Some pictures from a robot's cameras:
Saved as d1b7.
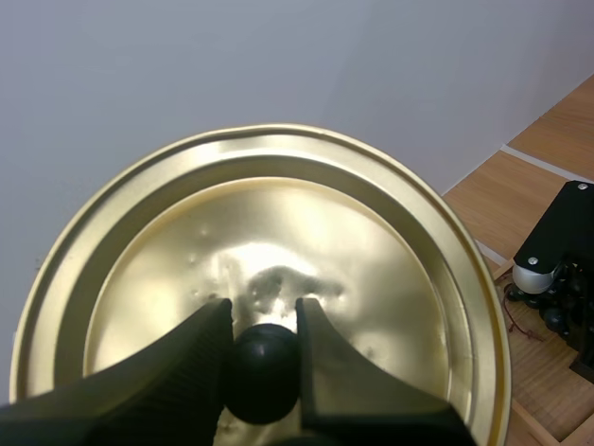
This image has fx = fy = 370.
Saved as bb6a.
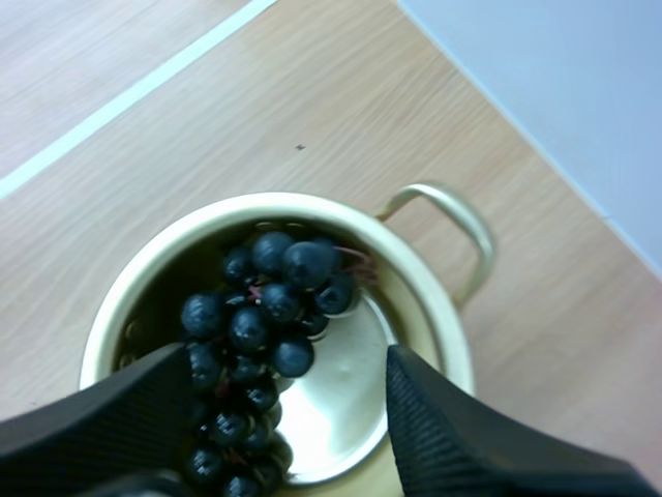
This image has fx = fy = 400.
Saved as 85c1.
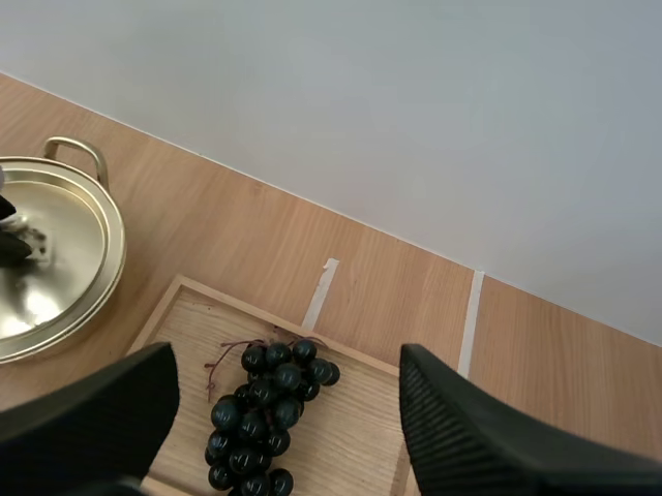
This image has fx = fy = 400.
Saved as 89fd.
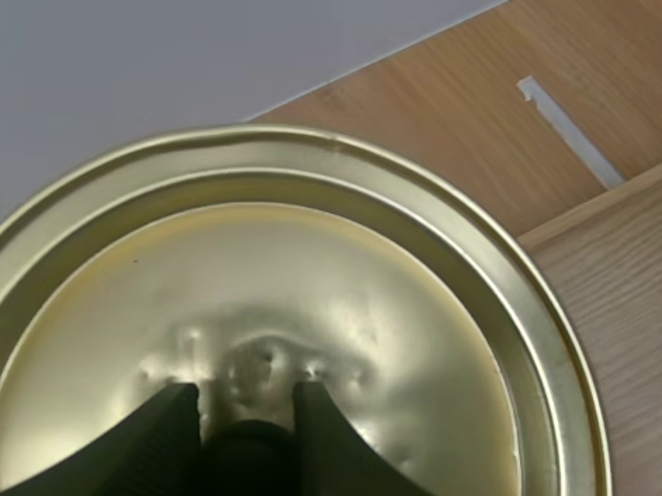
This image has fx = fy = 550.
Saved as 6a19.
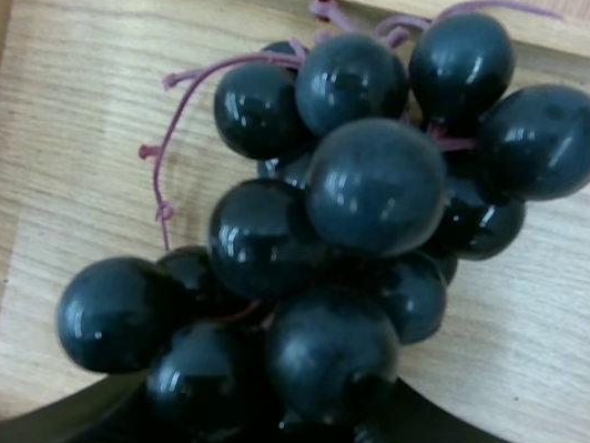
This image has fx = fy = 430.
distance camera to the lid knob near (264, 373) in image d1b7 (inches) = 4.2
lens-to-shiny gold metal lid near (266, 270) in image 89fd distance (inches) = 5.6
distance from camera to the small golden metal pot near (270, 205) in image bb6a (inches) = 6.8
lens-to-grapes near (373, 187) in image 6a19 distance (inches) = 2.5
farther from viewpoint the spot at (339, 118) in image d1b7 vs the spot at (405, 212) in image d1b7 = spot at (339, 118) in image d1b7
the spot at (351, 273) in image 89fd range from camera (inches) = 5.6
